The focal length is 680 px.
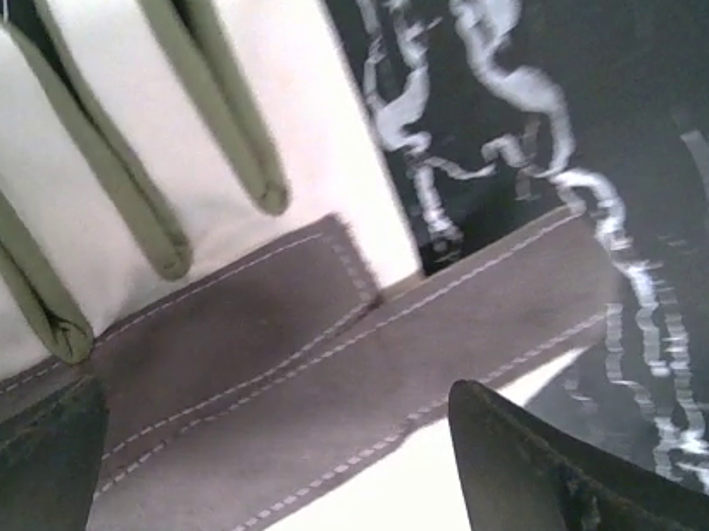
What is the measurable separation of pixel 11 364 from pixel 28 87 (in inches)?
2.75

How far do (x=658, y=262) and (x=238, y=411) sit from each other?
156 millimetres

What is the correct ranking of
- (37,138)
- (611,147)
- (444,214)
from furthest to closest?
1. (611,147)
2. (444,214)
3. (37,138)

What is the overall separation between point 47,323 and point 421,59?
136mm

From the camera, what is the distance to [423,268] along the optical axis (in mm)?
217

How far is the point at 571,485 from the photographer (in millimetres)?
90

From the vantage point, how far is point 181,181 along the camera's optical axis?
17.9 centimetres

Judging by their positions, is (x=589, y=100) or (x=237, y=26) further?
(x=589, y=100)

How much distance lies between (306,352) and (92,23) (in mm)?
104

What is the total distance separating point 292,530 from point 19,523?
0.359 ft

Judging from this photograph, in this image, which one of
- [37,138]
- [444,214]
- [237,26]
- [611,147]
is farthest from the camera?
[611,147]

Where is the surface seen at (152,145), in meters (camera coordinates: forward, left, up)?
(0.174, 0.053, 0.031)

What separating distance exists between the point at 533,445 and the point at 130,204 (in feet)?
0.390

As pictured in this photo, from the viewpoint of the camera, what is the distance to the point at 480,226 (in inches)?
8.81

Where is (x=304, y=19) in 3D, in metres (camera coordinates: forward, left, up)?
(0.192, 0.014, 0.068)

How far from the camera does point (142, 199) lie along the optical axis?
175 millimetres

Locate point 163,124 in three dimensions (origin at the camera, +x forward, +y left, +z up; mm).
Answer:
(175, 50, 37)

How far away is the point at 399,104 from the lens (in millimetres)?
214

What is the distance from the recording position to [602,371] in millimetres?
240

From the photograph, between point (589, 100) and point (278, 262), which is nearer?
point (278, 262)

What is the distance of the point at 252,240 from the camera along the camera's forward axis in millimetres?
189

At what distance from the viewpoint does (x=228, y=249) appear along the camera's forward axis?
186mm

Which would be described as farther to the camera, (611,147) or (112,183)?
(611,147)
